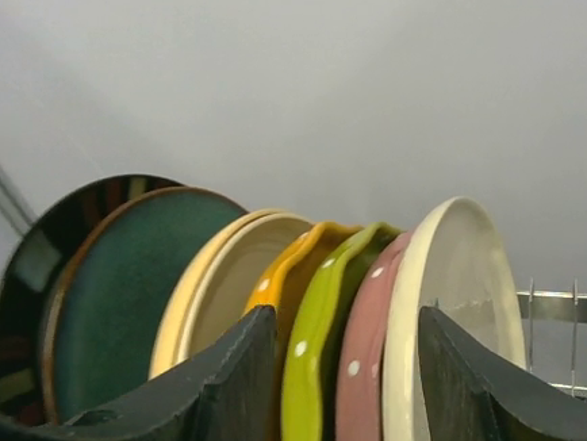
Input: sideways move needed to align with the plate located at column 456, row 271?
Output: 6cm right
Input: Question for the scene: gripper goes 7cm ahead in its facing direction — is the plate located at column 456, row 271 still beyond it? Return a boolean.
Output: True
